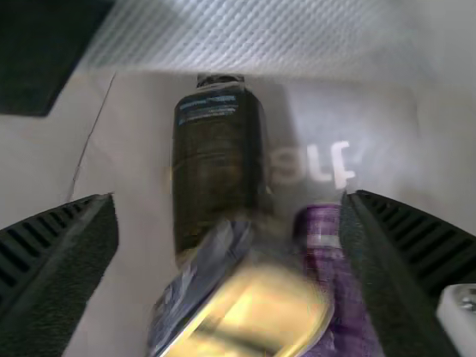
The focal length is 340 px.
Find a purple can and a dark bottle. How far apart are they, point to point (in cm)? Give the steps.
Purple can: at (341, 317), depth ≈ 16.2 cm
Dark bottle: at (218, 163), depth ≈ 21.2 cm
Difference across the image ≈ 10.0 cm
Depth difference = 21.2 - 16.2 = 5.0 cm
Distance = √(difference across the image² + depth difference²) = √(10.0² + 5.0²) = 11.2 cm
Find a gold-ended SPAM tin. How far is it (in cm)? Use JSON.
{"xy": [248, 317], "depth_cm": 13.8}
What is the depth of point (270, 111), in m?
0.30
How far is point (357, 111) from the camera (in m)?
0.28
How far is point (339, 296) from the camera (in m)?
0.17
